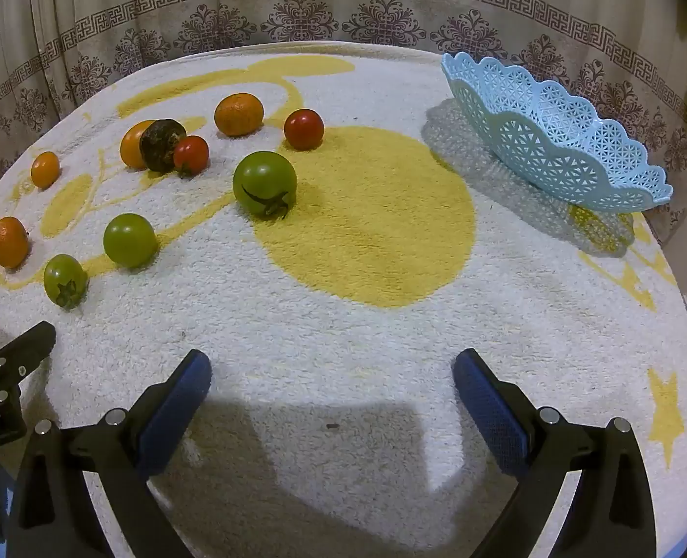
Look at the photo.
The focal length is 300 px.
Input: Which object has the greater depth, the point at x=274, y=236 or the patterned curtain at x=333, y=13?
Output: The patterned curtain at x=333, y=13 is further away.
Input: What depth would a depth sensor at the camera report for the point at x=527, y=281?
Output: Around 13.0 centimeters.
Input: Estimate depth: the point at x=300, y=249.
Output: The point at x=300, y=249 sits about 14.4 centimeters away.
